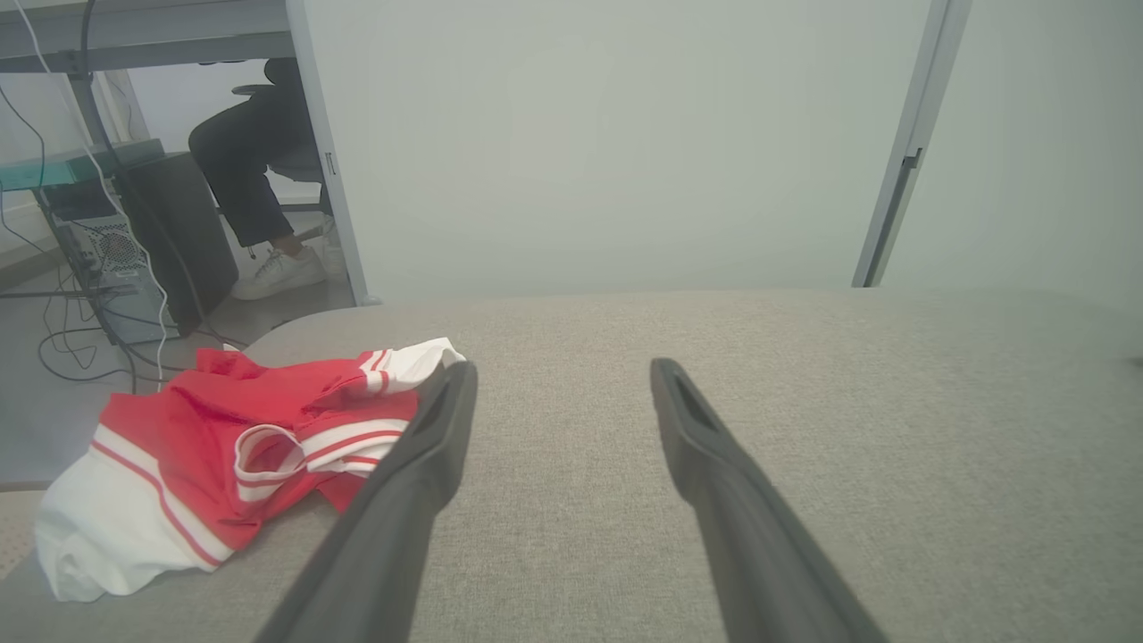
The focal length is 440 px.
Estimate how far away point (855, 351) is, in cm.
39.3
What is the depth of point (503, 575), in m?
0.225
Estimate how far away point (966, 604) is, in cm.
20.9
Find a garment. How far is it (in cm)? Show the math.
Position in the image: (252, 132)
Edge pixels: (242, 103), (280, 236)
Apparent size = √((280 − 242)² + (236 − 103)²) = 138 px
Real size ≈ 41.7 cm
Distance from the camera = focal length × real size / apparent size = 440 × 41.7 / 138 = 133.0 cm
